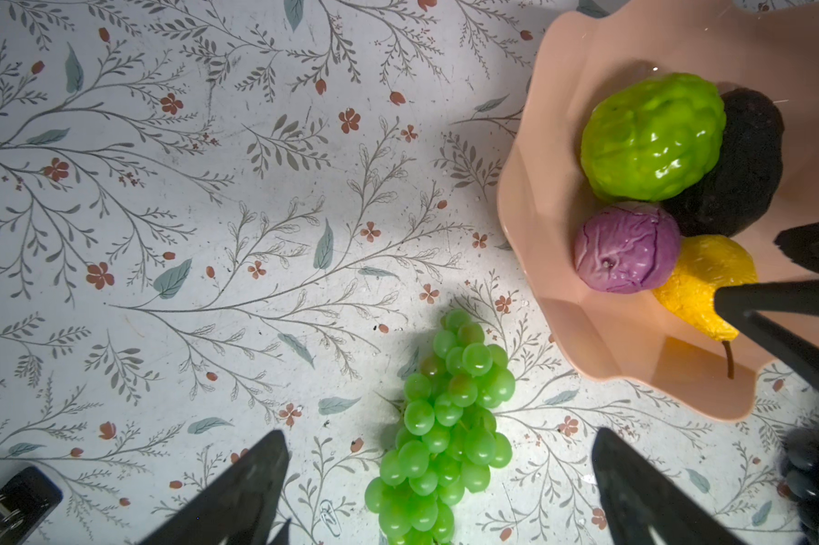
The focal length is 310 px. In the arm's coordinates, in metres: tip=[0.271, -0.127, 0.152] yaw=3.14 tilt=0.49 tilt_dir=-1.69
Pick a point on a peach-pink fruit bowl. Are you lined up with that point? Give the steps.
Peach-pink fruit bowl: pixel (783, 52)
Going straight down, the gripper lands at: (422, 347)
Error right in the image ≈ 0.229 m
Error up in the image ≈ 0.183 m
Image right, in the arm's axes = (cos(yaw), sin(yaw)) = (cos(3.14), sin(3.14)) = (-1.000, 0.002)
Image up, in the arm's axes = (-sin(yaw), cos(yaw)) = (-0.002, -1.000)
Move = error right × image right + error up × image up = 0.229 × (-1.000, 0.002) + 0.183 × (-0.002, -1.000) = (-0.229, -0.183) m
Goal = tip + move = (0.271, -0.127) + (-0.229, -0.183) = (0.042, -0.310) m
Distance to move = √((-0.229)² + (-0.183)²) = 0.293 m
Lined up (within 0.02 m)? 0.293 ≥ 0.02, so no
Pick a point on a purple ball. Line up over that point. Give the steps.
Purple ball: pixel (628, 243)
Going straight down, the gripper lands at: (422, 347)
Error right in the image ≈ 0.119 m
Error up in the image ≈ 0.068 m
Image right, in the arm's axes = (cos(yaw), sin(yaw)) = (cos(3.14), sin(3.14)) = (-1.000, 0.002)
Image up, in the arm's axes = (-sin(yaw), cos(yaw)) = (-0.002, -1.000)
Move = error right × image right + error up × image up = 0.119 × (-1.000, 0.002) + 0.068 × (-0.002, -1.000) = (-0.119, -0.068) m
Goal = tip + move = (0.271, -0.127) + (-0.119, -0.068) = (0.152, -0.195) m
Distance to move = √((-0.119)² + (-0.068)²) = 0.137 m
Already lined up (within 0.02 m)? 0.137 ≥ 0.02, so no
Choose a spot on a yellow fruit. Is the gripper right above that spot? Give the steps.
Yellow fruit: pixel (713, 264)
Going straight down, the gripper lands at: (422, 347)
Error right in the image ≈ 0.173 m
Error up in the image ≈ 0.057 m
Image right, in the arm's axes = (cos(yaw), sin(yaw)) = (cos(3.14), sin(3.14)) = (-1.000, 0.002)
Image up, in the arm's axes = (-sin(yaw), cos(yaw)) = (-0.002, -1.000)
Move = error right × image right + error up × image up = 0.173 × (-1.000, 0.002) + 0.057 × (-0.002, -1.000) = (-0.173, -0.057) m
Goal = tip + move = (0.271, -0.127) + (-0.173, -0.057) = (0.098, -0.184) m
Distance to move = √((-0.173)² + (-0.057)²) = 0.182 m
Lined up (within 0.02 m)? 0.182 ≥ 0.02, so no
